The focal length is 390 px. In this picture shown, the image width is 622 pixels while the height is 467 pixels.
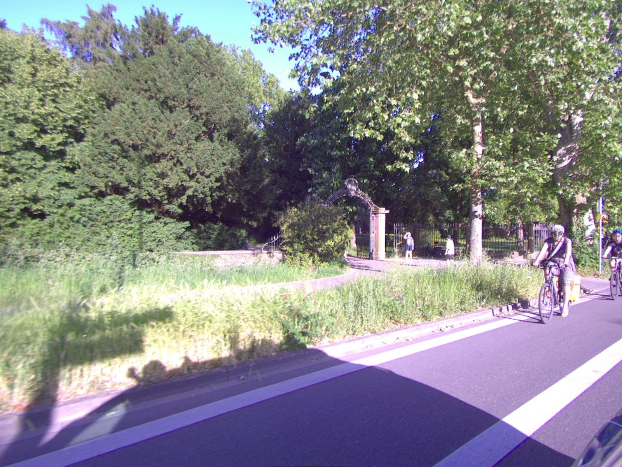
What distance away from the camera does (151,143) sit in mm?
20055

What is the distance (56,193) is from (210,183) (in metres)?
8.75

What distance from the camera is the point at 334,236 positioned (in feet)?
62.3

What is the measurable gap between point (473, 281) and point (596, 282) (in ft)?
22.8

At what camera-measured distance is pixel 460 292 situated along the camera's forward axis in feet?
27.5

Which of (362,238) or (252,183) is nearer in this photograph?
(252,183)

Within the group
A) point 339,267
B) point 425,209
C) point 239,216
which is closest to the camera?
point 339,267

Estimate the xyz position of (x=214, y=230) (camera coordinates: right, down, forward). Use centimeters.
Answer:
(-645, -17, 2562)

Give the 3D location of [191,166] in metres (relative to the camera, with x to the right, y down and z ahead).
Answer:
(-6.38, -3.44, 20.49)

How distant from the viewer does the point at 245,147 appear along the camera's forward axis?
2373cm

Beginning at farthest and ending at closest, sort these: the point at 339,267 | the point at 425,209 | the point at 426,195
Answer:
the point at 425,209
the point at 426,195
the point at 339,267

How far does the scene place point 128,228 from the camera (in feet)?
71.1

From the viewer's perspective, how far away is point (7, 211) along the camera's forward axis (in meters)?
18.9

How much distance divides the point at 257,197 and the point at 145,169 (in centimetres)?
775

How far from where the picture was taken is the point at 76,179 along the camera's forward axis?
71.2ft

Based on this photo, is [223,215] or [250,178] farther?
[223,215]

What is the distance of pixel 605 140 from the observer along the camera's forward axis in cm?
1580

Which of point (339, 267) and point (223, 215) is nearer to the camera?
point (339, 267)

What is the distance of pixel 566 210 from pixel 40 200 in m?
25.6

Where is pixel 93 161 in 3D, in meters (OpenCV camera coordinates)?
(-12.04, -3.81, 21.25)

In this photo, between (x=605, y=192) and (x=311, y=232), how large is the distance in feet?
40.5

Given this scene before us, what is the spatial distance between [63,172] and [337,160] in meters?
19.7

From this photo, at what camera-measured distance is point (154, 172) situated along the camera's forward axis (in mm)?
21720
